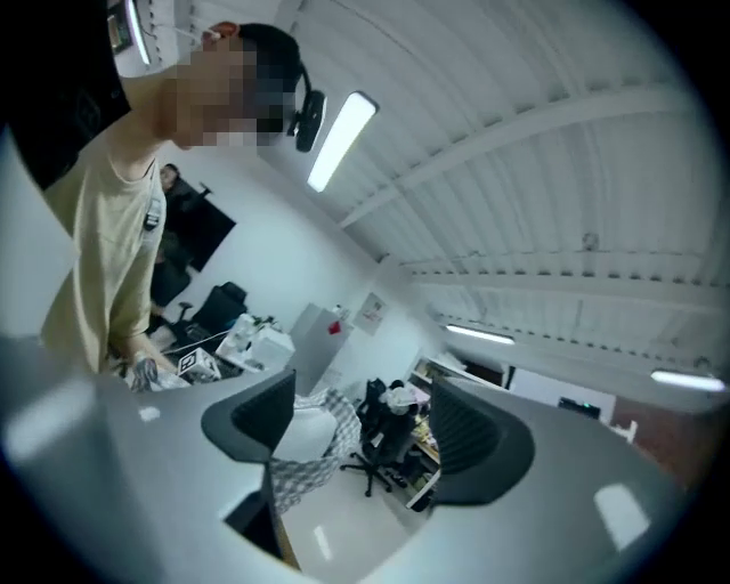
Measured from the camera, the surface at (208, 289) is 1436 millimetres away.
